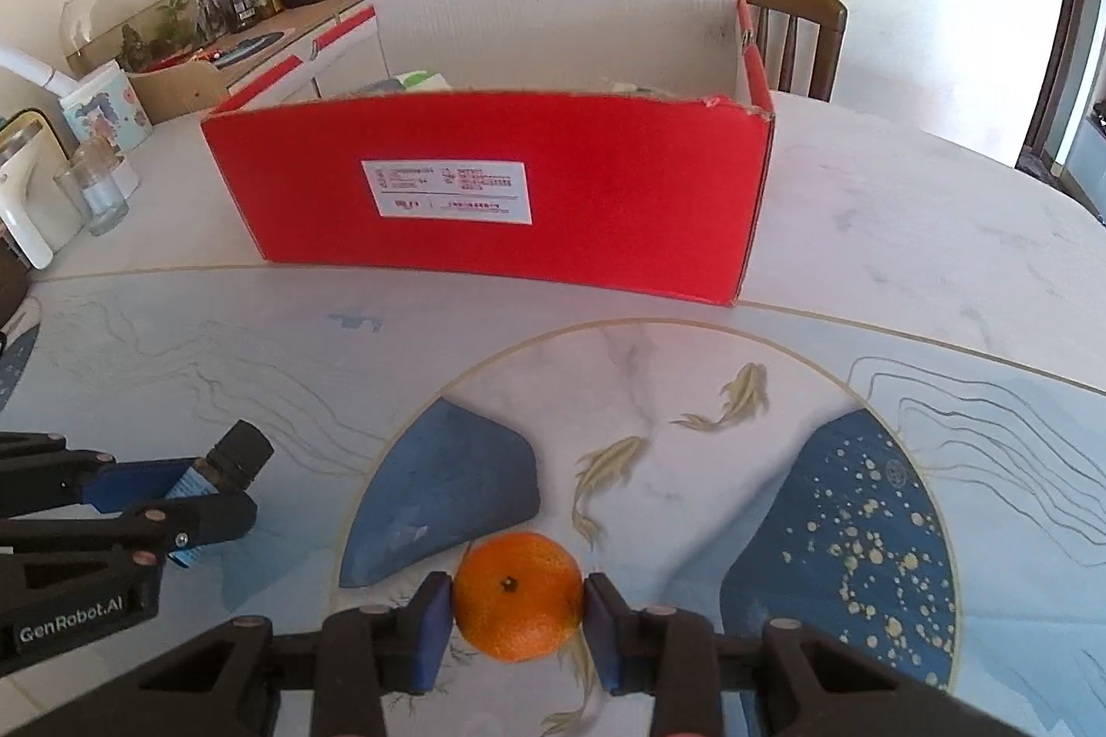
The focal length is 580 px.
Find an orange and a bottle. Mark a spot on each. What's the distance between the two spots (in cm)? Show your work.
Orange: at (517, 600), depth ≈ 13.3 cm
Bottle: at (234, 462), depth ≈ 20.1 cm
Difference across the image ≈ 11.3 cm
Depth difference = 20.1 - 13.3 = 6.8 cm
Total distance = sqrt(difference across the image^2 + depth difference^2) = sqrt(11.3^2 + 6.8^2) = 13.2 cm
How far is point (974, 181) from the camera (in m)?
0.323
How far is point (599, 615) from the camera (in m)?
0.116
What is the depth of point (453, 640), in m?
0.196
